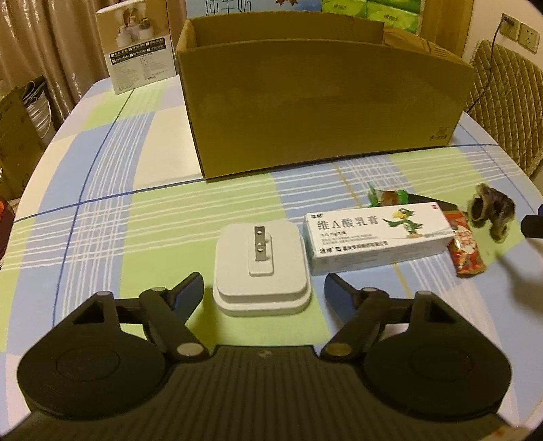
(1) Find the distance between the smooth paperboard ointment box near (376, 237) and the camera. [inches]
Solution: 6.6 in
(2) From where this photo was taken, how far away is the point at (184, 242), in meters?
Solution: 0.198 m
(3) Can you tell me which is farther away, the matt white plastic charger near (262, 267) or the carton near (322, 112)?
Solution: the carton
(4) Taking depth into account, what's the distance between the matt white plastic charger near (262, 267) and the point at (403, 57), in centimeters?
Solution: 21.5 cm
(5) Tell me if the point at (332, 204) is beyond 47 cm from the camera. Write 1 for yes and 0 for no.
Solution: 0
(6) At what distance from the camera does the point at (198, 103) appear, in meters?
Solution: 0.175 m
